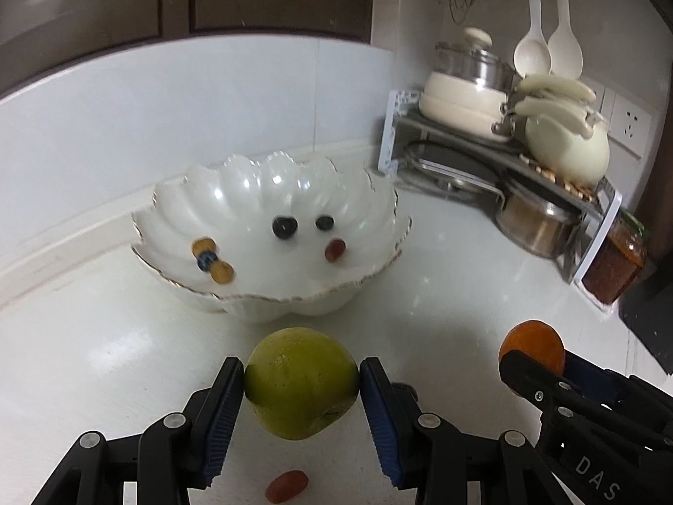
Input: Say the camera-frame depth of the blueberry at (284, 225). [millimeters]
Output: ~337 millimetres
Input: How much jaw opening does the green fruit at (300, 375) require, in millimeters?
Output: ~43 millimetres
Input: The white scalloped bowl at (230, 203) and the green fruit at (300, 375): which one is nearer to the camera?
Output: The green fruit
